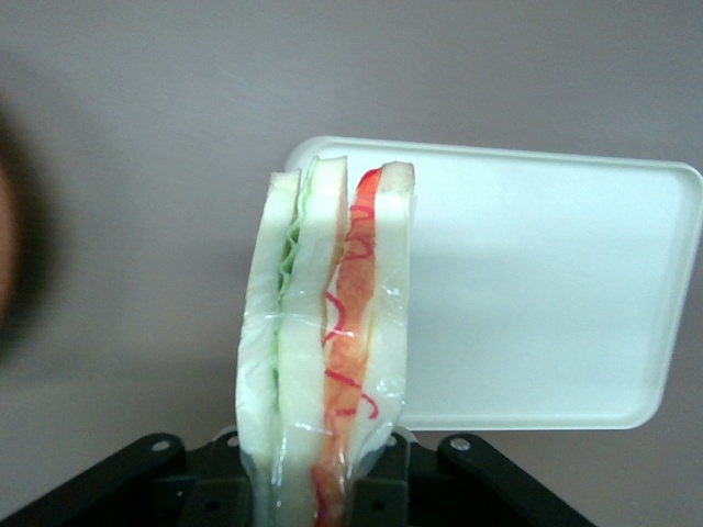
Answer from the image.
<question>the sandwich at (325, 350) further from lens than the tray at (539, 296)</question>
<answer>No</answer>
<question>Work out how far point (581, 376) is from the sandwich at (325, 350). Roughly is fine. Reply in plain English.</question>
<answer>40 cm or so.</answer>
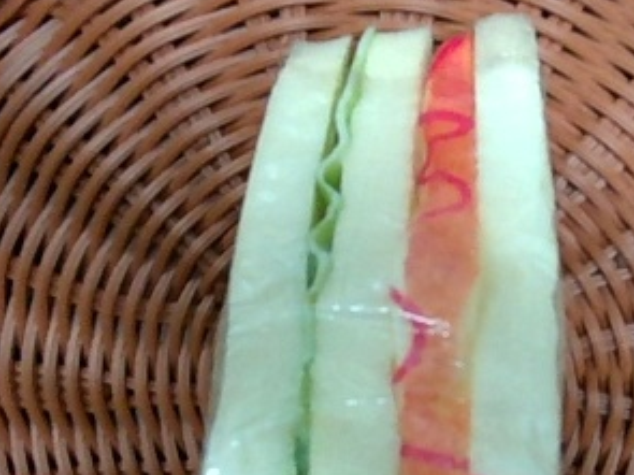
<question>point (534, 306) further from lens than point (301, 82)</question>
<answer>No</answer>
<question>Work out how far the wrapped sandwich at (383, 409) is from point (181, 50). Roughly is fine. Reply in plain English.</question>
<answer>10 cm or so.</answer>
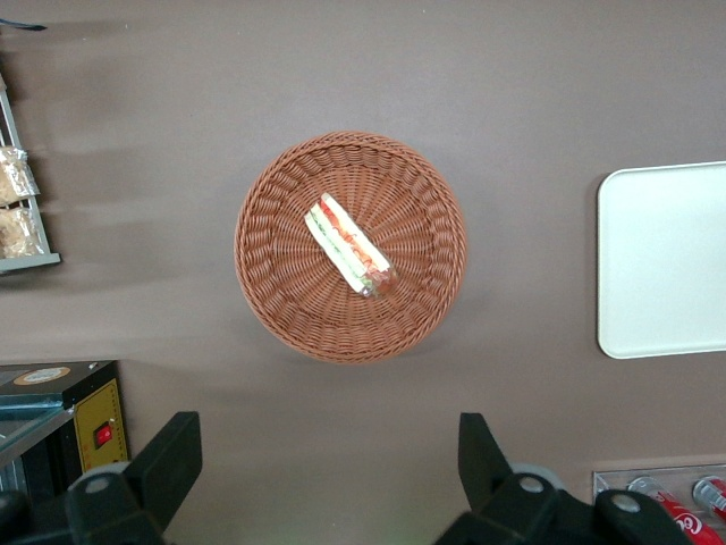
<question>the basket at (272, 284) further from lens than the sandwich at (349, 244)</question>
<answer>Yes</answer>
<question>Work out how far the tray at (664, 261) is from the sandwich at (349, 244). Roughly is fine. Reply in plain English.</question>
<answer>45 cm or so.</answer>
